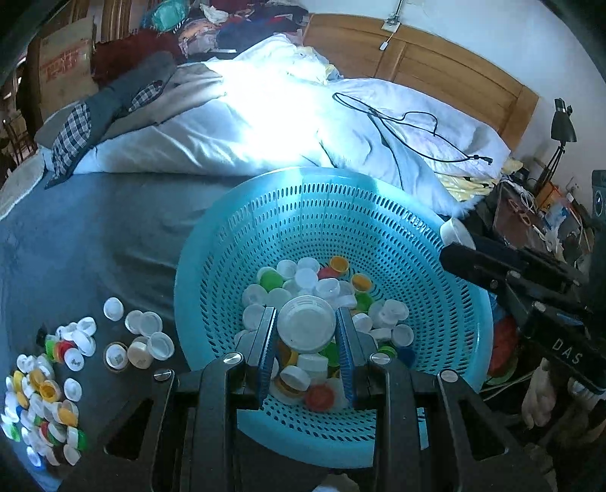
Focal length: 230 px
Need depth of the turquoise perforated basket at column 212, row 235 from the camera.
23.1 centimeters
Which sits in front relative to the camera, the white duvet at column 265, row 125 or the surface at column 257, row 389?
The surface at column 257, row 389
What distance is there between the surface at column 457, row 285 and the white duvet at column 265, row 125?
51.3 centimeters
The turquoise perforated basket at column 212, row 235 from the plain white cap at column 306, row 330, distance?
16.0 centimeters
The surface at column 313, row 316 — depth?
11.9 centimeters
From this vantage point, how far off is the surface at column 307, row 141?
46.5 centimeters
